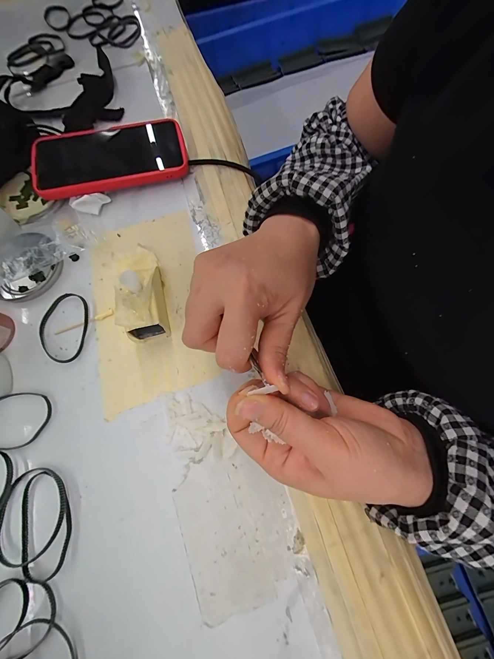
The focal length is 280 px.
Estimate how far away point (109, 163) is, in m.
0.310
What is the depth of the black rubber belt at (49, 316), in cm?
27.3
